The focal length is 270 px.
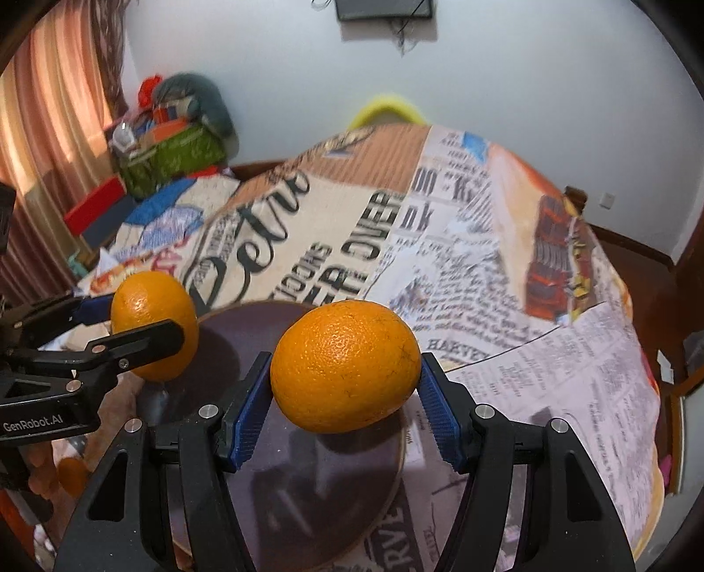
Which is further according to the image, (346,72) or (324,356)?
(346,72)

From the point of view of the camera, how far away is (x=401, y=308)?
22.5 cm

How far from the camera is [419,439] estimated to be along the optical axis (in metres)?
0.14

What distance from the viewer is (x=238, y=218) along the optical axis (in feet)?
1.01

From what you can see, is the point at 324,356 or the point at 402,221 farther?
the point at 402,221

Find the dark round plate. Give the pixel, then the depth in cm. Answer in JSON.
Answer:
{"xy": [308, 506], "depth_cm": 11.5}

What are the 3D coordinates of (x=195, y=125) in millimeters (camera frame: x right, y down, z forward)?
(-821, -921, 1133)

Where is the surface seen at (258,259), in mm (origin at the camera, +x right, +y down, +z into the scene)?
(-93, -36, 289)

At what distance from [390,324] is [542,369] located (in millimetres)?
153

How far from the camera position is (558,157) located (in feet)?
2.89

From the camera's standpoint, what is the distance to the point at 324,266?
0.27 m

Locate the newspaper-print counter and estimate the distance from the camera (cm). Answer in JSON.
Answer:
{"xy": [550, 374], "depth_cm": 15.2}

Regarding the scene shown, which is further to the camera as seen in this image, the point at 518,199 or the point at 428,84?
the point at 428,84

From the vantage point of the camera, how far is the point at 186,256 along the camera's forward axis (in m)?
0.28

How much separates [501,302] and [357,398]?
0.591 feet

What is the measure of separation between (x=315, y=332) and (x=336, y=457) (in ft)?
0.29

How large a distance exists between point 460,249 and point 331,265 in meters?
0.14

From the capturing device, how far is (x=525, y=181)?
1.090ft

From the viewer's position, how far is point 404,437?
13.0cm
